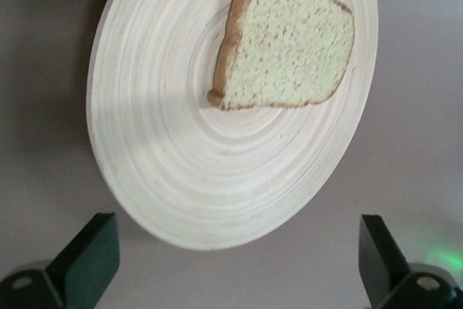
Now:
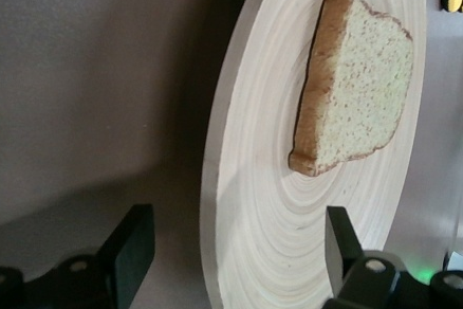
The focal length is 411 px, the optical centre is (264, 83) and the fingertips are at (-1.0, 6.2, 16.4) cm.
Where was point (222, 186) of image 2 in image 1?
[108, 102]
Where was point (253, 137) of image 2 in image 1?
[157, 70]
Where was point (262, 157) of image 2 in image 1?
[172, 89]
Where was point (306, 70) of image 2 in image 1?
[224, 28]
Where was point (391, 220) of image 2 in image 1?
[335, 171]
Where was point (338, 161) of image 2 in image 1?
[255, 104]
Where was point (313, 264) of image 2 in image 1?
[235, 184]
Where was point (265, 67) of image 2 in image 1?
[166, 20]
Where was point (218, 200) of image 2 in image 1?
[101, 110]
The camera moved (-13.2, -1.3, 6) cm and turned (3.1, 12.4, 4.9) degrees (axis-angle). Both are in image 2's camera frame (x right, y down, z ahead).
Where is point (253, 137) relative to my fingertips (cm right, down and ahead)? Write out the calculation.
Match in image 1: (157, 70)
Lens distortion: small
Corrected for the turn = (157, 70) rotated by (-3.1, -12.4, -4.9) degrees = (55, 106)
Parallax in x = 55 − 253 = -198 px
Pixels from centre = 55 − 264 = -209 px
Depth = (focal length × move right − pixels from centre × move ahead) / parallax = (411 × (-13.2) − (-209) × 6) / (-198) = (-5425.2 − (-1254)) / (-198) = -4171.2 / (-198) = 21.1 cm
Right of the camera = (x − centre x) × depth / focal length = (253 − 264) × 21.1 / 411 = -0.6 cm
Down from the camera = (y − centre y) × depth / focal length = (137 − 83) × 21.1 / 411 = 2.8 cm
From the fingertips = (right, down, depth) − fingertips = (-0.6, 2.8, 21.1) − (-1.0, 6.2, 16.4) = (0.4, -3.4, 4.7) cm
Between the fingers? no
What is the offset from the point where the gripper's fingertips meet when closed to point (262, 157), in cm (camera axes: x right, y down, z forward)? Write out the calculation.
Match in image 1: (172, 89)
Lens distortion: small
Corrected for the turn = (172, 89) rotated by (-3.1, -12.4, -4.9) degrees = (74, 125)
Parallax in x = 74 − 262 = -188 px
Pixels from centre = 74 − 264 = -190 px
Depth = (focal length × move right − pixels from centre × move ahead) / parallax = (411 × (-13.2) − (-190) × 6) / (-188) = (-5425.2 − (-1140)) / (-188) = -4285.2 / (-188) = 22.8 cm
Right of the camera = (x − centre x) × depth / focal length = (262 − 264) × 22.8 / 411 = -0.1 cm
Down from the camera = (y − centre y) × depth / focal length = (157 − 83) × 22.8 / 411 = 4.1 cm
From the fingertips = (right, down, depth) − fingertips = (-0.1, 4.1, 22.8) − (-1.0, 6.2, 16.4) = (0.9, -2.1, 6.4) cm
Between the fingers? no
